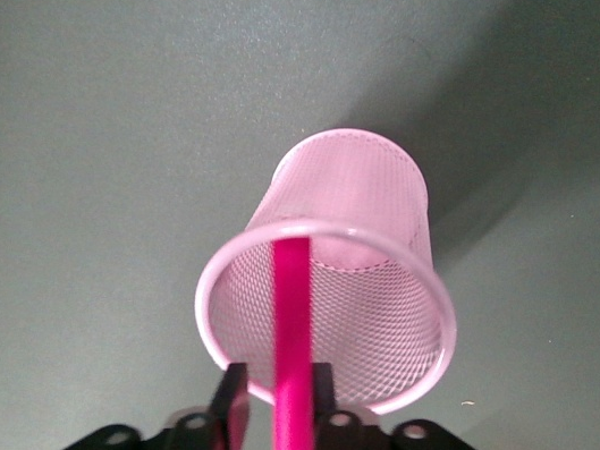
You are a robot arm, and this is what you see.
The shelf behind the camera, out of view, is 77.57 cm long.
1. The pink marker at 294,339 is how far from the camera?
0.138 meters.
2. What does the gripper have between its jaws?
It is holding a bright pink, stick-like object.
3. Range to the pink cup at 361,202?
0.146 meters.
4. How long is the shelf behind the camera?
The shelf is 77.57 cm long.
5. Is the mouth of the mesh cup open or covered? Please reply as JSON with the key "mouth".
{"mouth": "open"}
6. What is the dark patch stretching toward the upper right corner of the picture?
A shadow on the surface
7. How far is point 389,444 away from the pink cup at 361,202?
0.073 meters.
